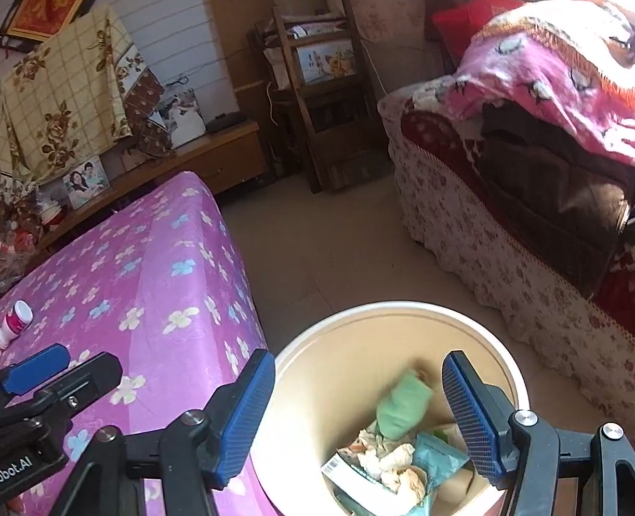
How far away does the cream bin at <299, 401> sit from the point where this was shot?
[A] 350 mm [B] 530 mm [C] 231 mm
A
What's the z-distance of the table at <163, 266> from the camera?
[A] 210 mm [B] 400 mm [C] 110 mm
B
The spot at pixel <445, 487> — depth?
[A] 203 mm [B] 129 mm [C] 318 mm
C
distance the cream bin at <299, 401> and the table at <163, 266>
[A] 248 mm [B] 173 mm
A
Judging from the image, how far is the spot at pixel <190, 25> from the trash at <392, 459>?
[A] 1175 mm [B] 1930 mm
B
is the sofa at <532, 266> closer than 900 mm to the camera
[A] No [B] Yes
B
Could you check which is nearer to the camera, the spot at pixel <524, 220> or the spot at pixel <190, 25>?
[A] the spot at pixel <524, 220> [B] the spot at pixel <190, 25>
A
